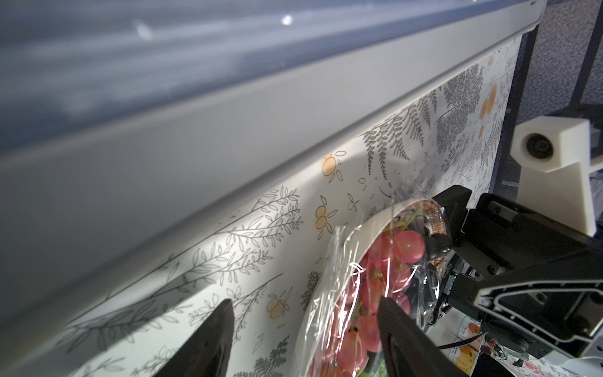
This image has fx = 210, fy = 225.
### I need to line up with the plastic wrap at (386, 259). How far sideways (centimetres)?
About 5.6 centimetres to the right.

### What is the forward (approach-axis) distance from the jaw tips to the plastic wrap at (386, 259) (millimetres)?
Still 46 millimetres.

